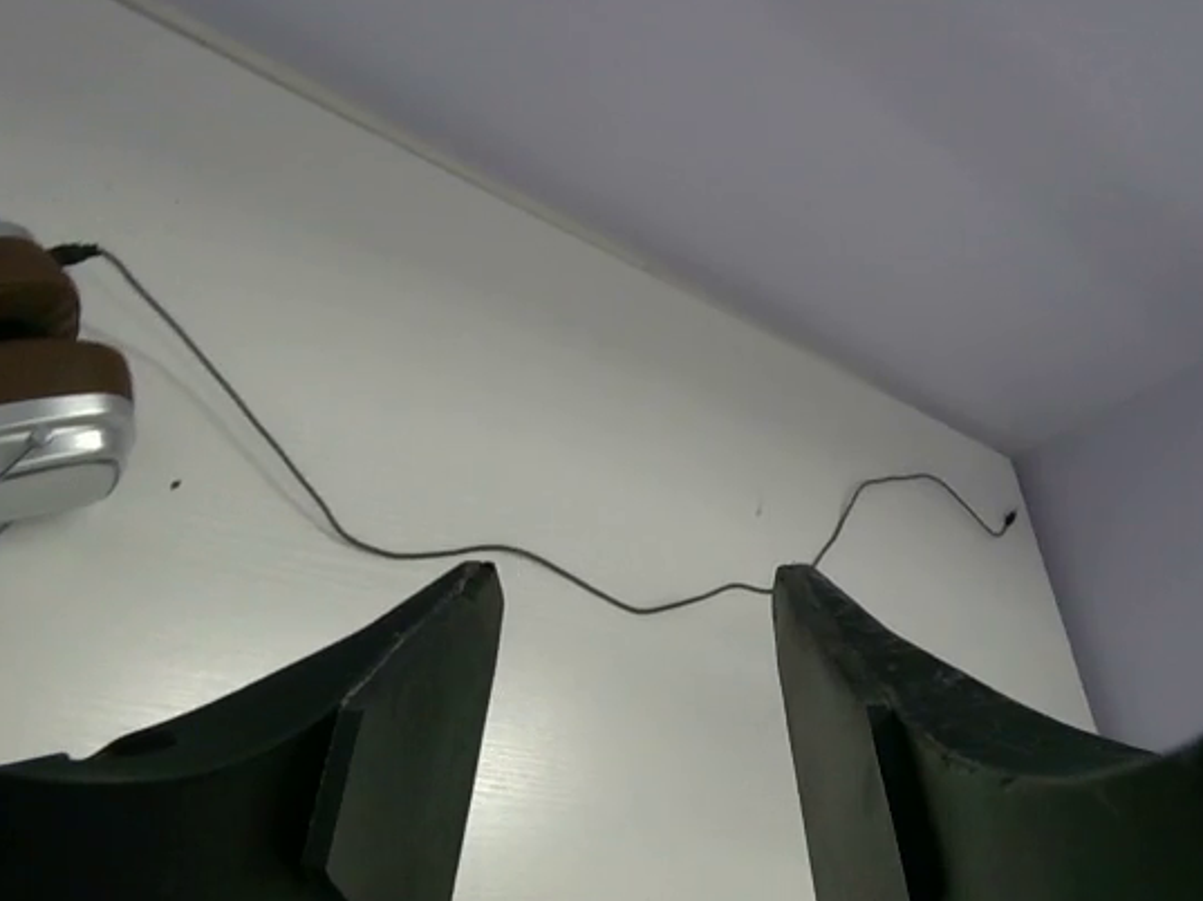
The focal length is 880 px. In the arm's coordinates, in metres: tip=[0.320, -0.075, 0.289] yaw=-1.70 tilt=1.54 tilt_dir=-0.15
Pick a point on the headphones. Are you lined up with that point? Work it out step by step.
Headphones: at (36, 397)
Spot straight below the gripper: (181, 878)
Error right in the image ≈ -0.106 m
Error up in the image ≈ 0.126 m
Image right, in the arm's axes = (cos(yaw), sin(yaw)) = (cos(-1.70), sin(-1.70)) = (-0.129, -0.992)
Image up, in the arm's axes = (-sin(yaw), cos(yaw)) = (0.992, -0.129)
Move = error right × image right + error up × image up = -0.106 × (-0.129, -0.992) + 0.126 × (0.992, -0.129) = (0.139, 0.089) m
New position = tip + move = (0.320, -0.075) + (0.139, 0.089) = (0.459, 0.014) m
Distance to move = √(0.139² + 0.089²) = 0.165 m
Lined up (within 0.02 m)? 0.165 ≥ 0.02, so no
